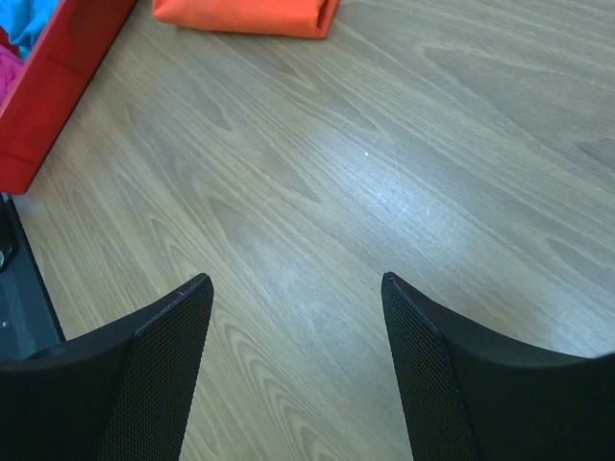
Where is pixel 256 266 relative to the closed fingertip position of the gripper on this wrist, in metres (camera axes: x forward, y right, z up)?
(0.180, -0.041, -0.010)

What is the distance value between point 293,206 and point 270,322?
98mm

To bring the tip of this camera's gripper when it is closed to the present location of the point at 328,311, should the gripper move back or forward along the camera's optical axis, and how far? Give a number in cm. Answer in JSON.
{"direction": "forward", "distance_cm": 13.8}

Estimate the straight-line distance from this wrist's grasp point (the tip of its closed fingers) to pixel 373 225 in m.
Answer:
0.148

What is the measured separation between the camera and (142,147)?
1.460 ft

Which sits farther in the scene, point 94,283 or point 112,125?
point 112,125

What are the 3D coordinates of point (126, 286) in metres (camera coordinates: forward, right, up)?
(0.407, -0.200, -0.059)

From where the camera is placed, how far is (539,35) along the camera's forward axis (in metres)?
0.255

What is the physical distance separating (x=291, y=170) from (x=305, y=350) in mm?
151

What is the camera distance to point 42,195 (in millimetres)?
538

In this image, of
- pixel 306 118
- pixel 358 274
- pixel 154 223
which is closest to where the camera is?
pixel 358 274

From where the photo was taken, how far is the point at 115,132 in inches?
18.92

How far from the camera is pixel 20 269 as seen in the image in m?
0.520

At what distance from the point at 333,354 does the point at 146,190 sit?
28.5 cm

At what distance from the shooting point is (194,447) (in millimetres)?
320

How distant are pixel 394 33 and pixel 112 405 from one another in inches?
12.92

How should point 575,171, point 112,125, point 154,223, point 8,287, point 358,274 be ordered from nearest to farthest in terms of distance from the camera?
1. point 575,171
2. point 358,274
3. point 154,223
4. point 112,125
5. point 8,287

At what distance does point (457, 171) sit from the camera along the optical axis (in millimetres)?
262

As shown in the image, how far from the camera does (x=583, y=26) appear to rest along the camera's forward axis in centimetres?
24.3

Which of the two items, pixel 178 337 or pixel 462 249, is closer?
pixel 178 337

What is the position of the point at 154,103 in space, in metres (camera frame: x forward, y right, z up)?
(0.453, -0.189, 0.156)

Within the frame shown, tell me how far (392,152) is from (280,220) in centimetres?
10.9

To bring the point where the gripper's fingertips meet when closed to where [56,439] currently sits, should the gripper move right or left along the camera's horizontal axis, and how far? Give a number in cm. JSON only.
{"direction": "left", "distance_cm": 3.6}

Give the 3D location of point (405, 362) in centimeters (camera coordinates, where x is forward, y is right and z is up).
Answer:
(11.8, 3.0, -4.1)

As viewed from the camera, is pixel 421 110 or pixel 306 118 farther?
pixel 306 118

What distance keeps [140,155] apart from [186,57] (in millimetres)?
127

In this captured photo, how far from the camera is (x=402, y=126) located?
0.951 feet
